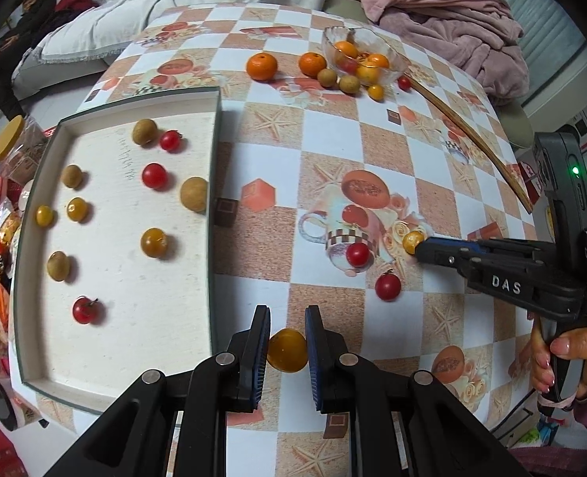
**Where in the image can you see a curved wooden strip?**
column 471, row 132

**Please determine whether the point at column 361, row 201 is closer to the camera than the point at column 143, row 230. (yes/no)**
no

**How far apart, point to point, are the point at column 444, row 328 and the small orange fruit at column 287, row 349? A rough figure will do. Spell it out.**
seven inches

